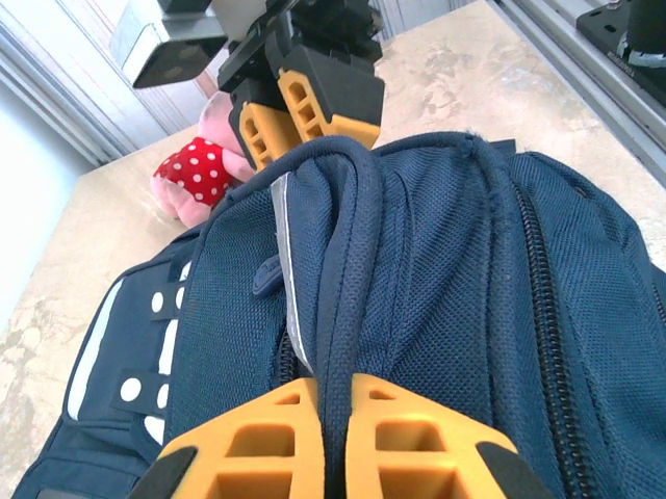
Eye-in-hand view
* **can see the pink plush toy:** yes
